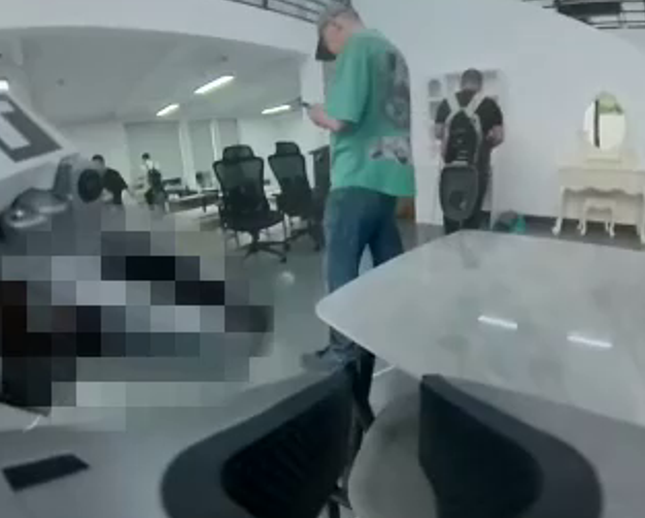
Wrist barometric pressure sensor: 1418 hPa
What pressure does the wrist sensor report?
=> 1418 hPa
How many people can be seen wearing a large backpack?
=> Just one
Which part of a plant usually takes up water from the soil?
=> The roots
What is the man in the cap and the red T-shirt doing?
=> His T-shirt is green, not red, and he is looking at something in his hands.
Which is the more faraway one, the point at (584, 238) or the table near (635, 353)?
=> The point at (584, 238)
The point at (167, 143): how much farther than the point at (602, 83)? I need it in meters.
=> 3.91 meters
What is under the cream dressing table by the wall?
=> A small cream stool is under the dressing table.
